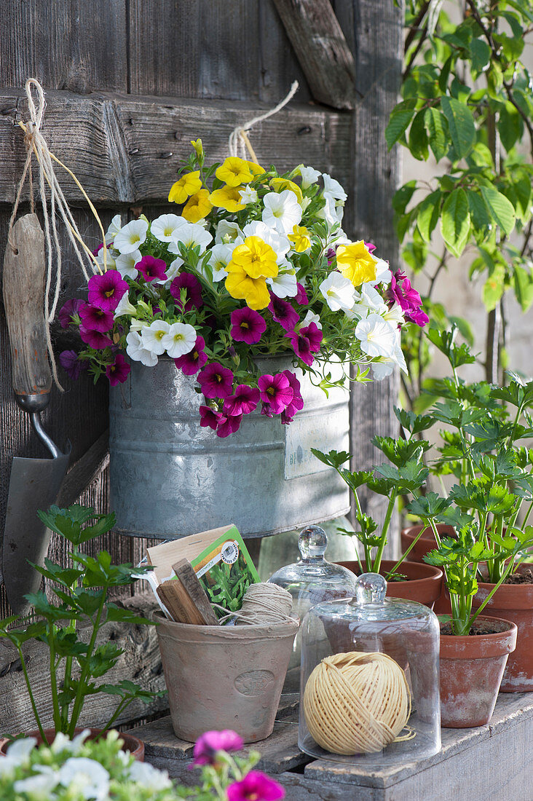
grip width for the terracotta pot at (223, 676)	0.12 metres.
the glass bell jar at (370, 679) end-to-end length	0.19 metres.
the flowering plant arrangement at (242, 290) measured width	0.36 metres.
object width the glass bell jar at (370, 679)	0.13 metres.
the hanging twine at (55, 207) tip-to-tip length	0.33 metres.
true width of the galvanized zinc bucket at (220, 467)	0.24 metres.
the ball of twine at (357, 703) aperture needed	0.10 metres.
